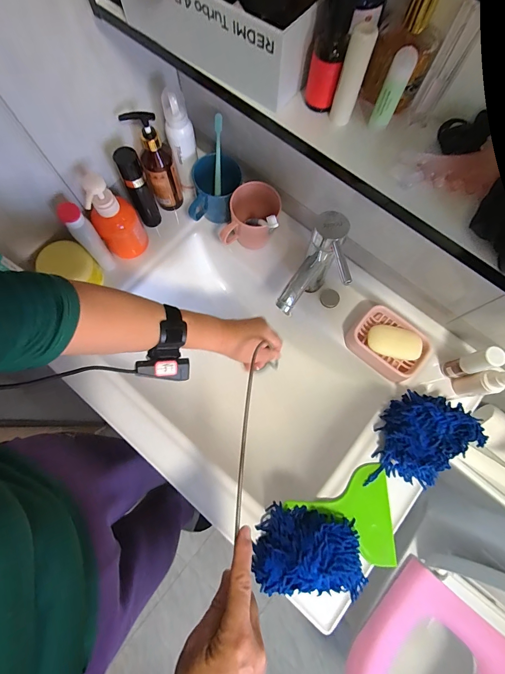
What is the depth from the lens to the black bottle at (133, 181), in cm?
55.7
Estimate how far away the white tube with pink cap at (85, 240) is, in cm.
51.3
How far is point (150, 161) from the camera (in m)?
0.52
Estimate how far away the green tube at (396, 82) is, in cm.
25.5
